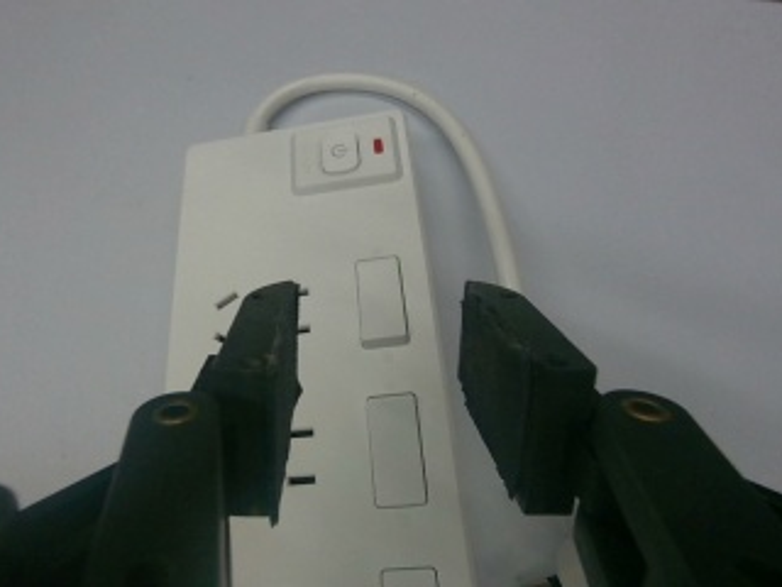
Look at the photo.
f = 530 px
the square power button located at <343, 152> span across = 37 mm.
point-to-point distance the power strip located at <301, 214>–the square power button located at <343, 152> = 27 mm.
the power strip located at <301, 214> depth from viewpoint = 184 mm.
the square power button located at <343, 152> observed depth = 190 mm.
